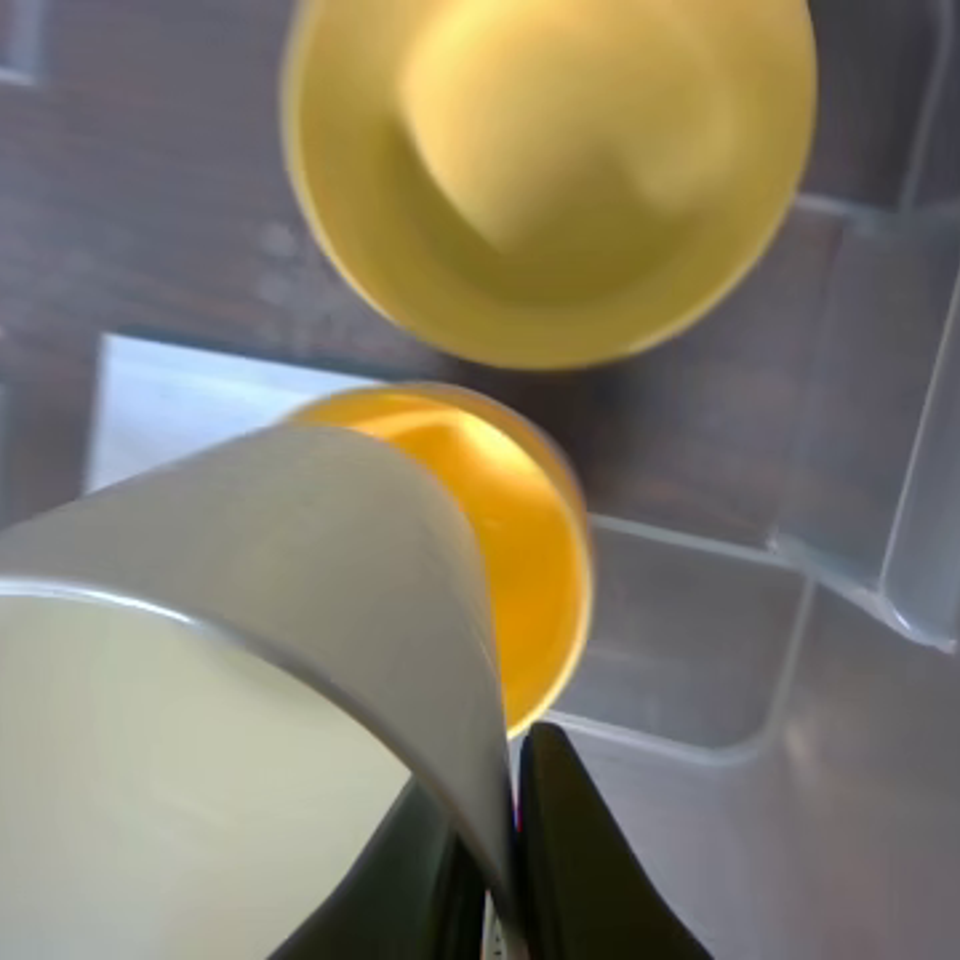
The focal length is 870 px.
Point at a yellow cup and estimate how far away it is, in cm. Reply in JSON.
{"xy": [545, 148], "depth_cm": 22.8}
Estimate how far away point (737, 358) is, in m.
0.26
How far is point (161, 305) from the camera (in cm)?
28.4
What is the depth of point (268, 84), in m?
0.27
